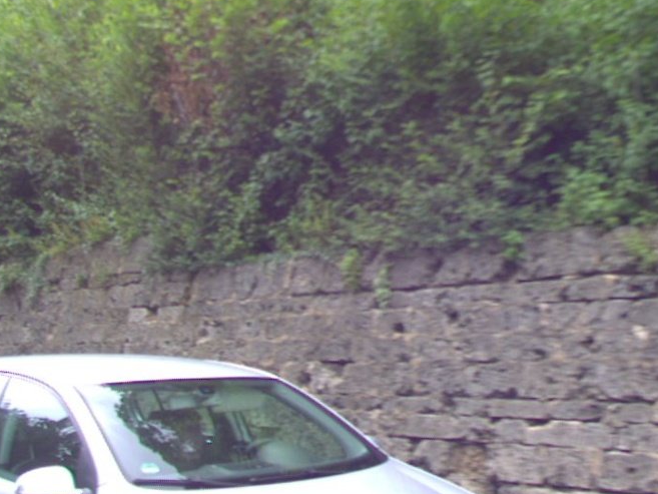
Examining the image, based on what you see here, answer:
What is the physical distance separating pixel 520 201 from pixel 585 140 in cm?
67

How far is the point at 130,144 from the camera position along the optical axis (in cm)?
1193

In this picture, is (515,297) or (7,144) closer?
(515,297)

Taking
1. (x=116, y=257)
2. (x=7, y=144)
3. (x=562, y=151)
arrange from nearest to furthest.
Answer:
(x=562, y=151)
(x=116, y=257)
(x=7, y=144)

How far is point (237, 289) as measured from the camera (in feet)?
32.3

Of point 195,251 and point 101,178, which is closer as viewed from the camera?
point 195,251

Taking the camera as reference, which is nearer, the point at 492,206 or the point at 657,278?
the point at 657,278

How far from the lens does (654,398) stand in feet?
20.3

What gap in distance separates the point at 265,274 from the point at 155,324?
6.13 ft

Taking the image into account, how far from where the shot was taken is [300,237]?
956cm

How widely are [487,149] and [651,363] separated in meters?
2.34

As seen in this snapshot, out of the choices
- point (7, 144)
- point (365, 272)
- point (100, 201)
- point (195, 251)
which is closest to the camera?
point (365, 272)

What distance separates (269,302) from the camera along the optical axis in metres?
9.37

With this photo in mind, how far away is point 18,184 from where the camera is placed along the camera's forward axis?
13.9m

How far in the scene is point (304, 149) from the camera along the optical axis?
954 centimetres

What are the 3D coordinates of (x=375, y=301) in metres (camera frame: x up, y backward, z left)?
(-0.45, -8.38, -0.40)

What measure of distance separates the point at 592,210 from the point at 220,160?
4.38 meters

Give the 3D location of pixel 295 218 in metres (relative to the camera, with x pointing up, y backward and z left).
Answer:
(0.25, -9.70, 0.29)

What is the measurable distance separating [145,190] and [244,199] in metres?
1.34

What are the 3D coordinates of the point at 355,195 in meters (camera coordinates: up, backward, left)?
(0.45, -9.21, -0.26)

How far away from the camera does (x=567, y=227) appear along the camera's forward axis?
725 cm

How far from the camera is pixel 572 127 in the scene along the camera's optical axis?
7.69 m

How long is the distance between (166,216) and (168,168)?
22.2 inches
